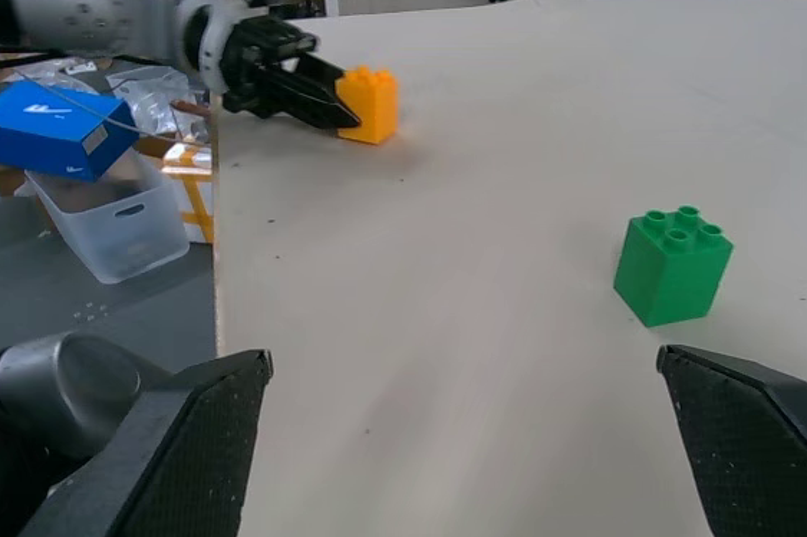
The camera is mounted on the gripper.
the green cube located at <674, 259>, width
~4.1 centimetres

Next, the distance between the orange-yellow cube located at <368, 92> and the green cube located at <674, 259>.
~23.5 centimetres

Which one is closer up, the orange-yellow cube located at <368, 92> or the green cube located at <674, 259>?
the green cube

